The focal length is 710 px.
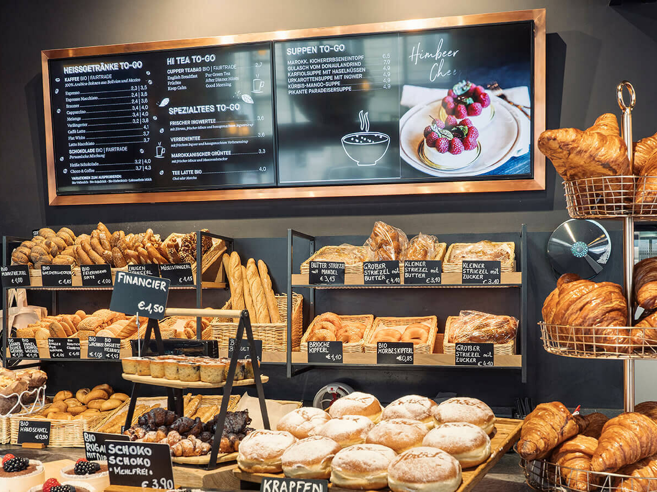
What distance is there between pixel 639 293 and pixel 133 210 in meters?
2.80

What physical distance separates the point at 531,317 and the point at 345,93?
1.39 metres

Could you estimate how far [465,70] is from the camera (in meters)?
3.31

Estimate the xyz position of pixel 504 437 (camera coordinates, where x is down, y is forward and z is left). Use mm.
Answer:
(516, 1892, -473)

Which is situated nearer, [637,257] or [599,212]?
[599,212]

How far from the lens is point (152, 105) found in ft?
12.1

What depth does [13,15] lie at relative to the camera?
3.97 m

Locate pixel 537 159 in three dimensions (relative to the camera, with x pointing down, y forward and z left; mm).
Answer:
(-399, 3238, -964)

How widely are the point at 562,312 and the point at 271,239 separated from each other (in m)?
2.12

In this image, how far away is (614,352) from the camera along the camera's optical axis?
1.54 m

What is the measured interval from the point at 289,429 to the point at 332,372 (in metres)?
1.61

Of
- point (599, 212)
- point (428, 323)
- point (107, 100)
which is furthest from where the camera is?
point (107, 100)

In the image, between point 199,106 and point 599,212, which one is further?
point 199,106

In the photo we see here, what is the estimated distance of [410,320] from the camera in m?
3.23

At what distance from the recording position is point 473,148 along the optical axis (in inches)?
130

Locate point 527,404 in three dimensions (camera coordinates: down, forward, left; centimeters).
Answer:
(69, 304, -86)

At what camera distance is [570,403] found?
10.5 ft

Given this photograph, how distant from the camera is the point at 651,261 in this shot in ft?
5.52

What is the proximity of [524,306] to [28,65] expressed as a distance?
2.95 m

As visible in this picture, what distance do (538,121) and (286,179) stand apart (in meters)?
1.24

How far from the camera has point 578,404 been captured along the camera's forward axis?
3.17m

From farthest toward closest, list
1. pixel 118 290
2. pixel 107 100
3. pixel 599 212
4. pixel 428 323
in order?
pixel 107 100
pixel 428 323
pixel 118 290
pixel 599 212

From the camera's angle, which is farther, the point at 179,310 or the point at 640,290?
the point at 179,310
